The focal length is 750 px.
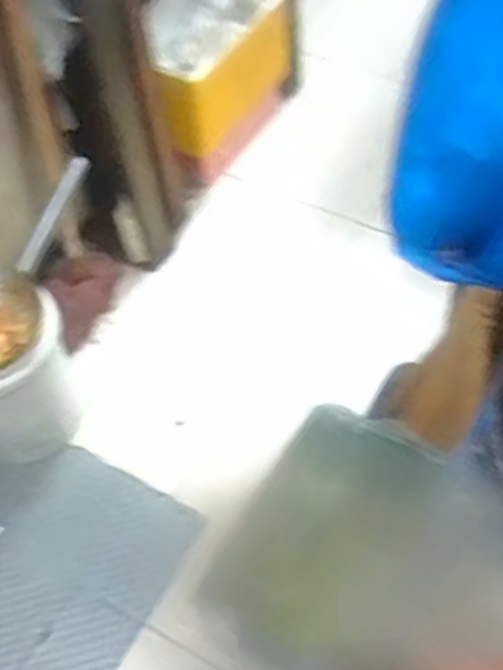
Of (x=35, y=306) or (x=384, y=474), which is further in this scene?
(x=35, y=306)

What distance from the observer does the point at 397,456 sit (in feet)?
3.61

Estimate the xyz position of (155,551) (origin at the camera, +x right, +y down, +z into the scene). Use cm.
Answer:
(-19.6, 44.6, 149.9)

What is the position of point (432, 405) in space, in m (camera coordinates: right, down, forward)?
(0.347, 0.140, 1.434)

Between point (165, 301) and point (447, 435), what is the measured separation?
2.475ft

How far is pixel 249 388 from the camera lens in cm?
173.0

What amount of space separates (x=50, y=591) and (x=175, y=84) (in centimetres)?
116.0

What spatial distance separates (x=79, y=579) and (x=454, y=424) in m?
0.81

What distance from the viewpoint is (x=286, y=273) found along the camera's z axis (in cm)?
170.2

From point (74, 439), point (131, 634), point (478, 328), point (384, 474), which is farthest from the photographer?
point (74, 439)

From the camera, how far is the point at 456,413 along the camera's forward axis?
1.43 m

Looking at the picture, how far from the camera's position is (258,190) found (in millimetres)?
1951

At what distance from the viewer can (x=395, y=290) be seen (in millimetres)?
1601

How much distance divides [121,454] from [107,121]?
71.4 cm

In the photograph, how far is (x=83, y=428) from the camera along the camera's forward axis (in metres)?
1.67

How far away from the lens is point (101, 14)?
1.49 metres

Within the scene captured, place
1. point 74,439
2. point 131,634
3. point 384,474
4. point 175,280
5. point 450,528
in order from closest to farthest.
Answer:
point 450,528
point 384,474
point 131,634
point 74,439
point 175,280

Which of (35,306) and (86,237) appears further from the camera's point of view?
(86,237)

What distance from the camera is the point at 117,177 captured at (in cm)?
174.5

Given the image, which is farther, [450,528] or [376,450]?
[376,450]

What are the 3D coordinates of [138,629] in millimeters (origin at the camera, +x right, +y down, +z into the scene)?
(-224, 584, 1431)

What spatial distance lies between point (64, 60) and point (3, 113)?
0.523ft

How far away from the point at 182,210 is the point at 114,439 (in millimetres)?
624
